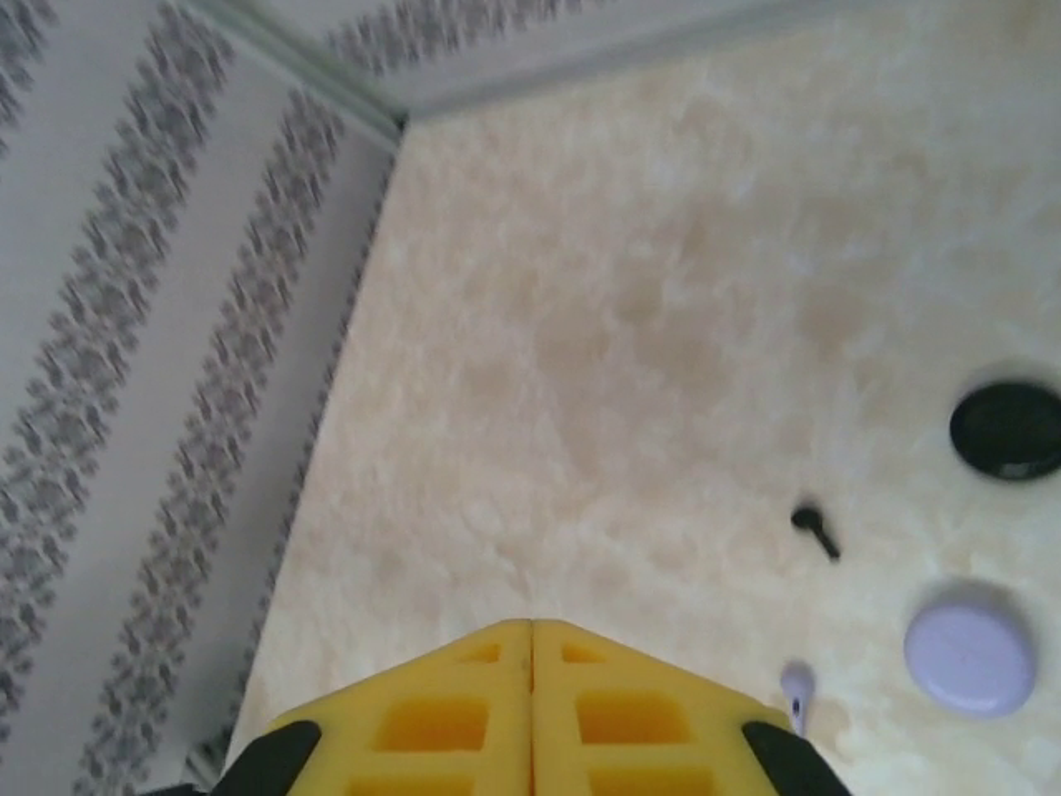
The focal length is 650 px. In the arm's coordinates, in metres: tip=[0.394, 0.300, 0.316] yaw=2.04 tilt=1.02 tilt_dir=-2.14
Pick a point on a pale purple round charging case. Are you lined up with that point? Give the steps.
Pale purple round charging case: pixel (970, 650)
Where the gripper would land if lowered vertically: (917, 652)
Gap right in the picture: about 0.021 m
Gap up in the picture: about 0.000 m
Picture right, in the arm's axes = (cos(yaw), sin(yaw)) = (cos(2.04), sin(2.04)) = (-0.452, 0.892)
Picture up, in the arm's axes = (-sin(yaw), cos(yaw)) = (-0.892, -0.452)
Move = gap right * picture right + gap up * picture up = 0.021 * (-0.452, 0.892) + 0.000 * (-0.892, -0.452) = (-0.009, 0.019) m
Goal = tip + move = (0.394, 0.300) + (-0.009, 0.019) = (0.385, 0.319) m
Length of the move = sqrt((-0.009)^2 + 0.019^2) = 0.021 m
Lined up (within 0.02 m)? 0.021 >= 0.02, so no
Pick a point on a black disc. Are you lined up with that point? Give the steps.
Black disc: pixel (1007, 422)
Where the gripper would land if lowered vertically: (917, 652)
Gap right in the picture: about 0.056 m
Gap up in the picture: about 0.098 m
Picture right, in the arm's axes = (cos(yaw), sin(yaw)) = (cos(2.04), sin(2.04)) = (-0.452, 0.892)
Picture up, in the arm's axes = (-sin(yaw), cos(yaw)) = (-0.892, -0.452)
Move = gap right * picture right + gap up * picture up = 0.056 * (-0.452, 0.892) + 0.098 * (-0.892, -0.452) = (-0.113, 0.006) m
Goal = tip + move = (0.394, 0.300) + (-0.113, 0.006) = (0.281, 0.306) m
Length of the move = sqrt((-0.113)^2 + 0.006^2) = 0.113 m
Lined up (within 0.02 m)? 0.113 >= 0.02, so no
